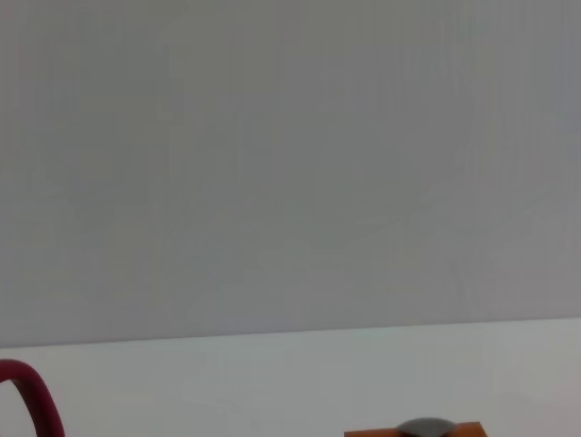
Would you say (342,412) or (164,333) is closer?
(342,412)

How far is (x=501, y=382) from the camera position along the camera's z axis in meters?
0.359

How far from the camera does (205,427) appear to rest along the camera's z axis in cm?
33.9

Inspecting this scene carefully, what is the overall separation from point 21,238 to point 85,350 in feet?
0.305

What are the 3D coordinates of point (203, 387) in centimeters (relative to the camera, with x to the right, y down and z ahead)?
(-5.3, 10.3, 38.9)

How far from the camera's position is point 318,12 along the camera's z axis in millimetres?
400

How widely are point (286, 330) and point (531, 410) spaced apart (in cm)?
19.0

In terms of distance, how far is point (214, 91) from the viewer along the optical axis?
41.9cm

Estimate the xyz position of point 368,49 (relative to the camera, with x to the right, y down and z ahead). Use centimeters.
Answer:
(4.8, -10.5, 40.5)

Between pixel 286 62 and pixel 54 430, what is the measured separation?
252 millimetres

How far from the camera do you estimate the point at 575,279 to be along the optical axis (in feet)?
1.436

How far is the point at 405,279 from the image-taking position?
44.8cm

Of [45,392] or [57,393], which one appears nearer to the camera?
[45,392]

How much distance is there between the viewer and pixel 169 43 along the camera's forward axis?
41.2cm

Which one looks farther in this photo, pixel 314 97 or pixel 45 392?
pixel 314 97

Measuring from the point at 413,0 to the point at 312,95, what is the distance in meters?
0.082

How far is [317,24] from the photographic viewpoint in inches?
15.84

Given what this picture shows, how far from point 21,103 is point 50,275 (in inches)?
4.88

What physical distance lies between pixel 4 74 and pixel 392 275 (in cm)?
29.1

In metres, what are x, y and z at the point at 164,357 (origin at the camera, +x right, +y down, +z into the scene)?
(-0.087, 0.096, 0.443)

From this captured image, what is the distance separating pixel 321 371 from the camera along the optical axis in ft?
1.297
